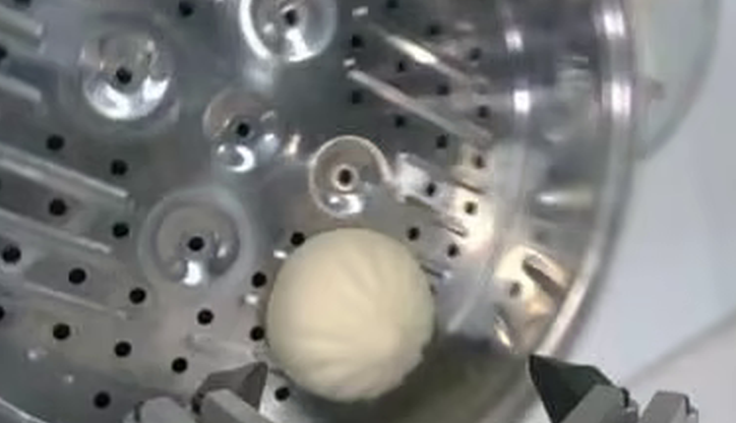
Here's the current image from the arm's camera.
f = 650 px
What margin of depth does pixel 697,150 have over pixel 441,34 (cm)?
Answer:
Approximately 26.0 cm.
What margin of depth does pixel 677,203 have over pixel 101,319 (cm)?
Answer:
Approximately 30.0 cm.
Can you tell how far the cream bun near 349,321 is from the camera (cm)?
Answer:
Its depth is about 25.2 cm.
I want to know how far pixel 42,337 is from the camera. (Unit: cm)
Answer:
Maybe 25.1 cm.
What depth would a depth sensor at the camera report for pixel 390,61 (cm)?
Answer:
It's about 29.3 cm away.
Compute the norm of the vector from the cream bun near 349,321 to pixel 101,319. (Unit: cm)
Answer:
Around 9.9 cm, point to point.
What distance is pixel 187,319 from the camera at (cm)?
Answer:
I'd estimate 27.1 cm.
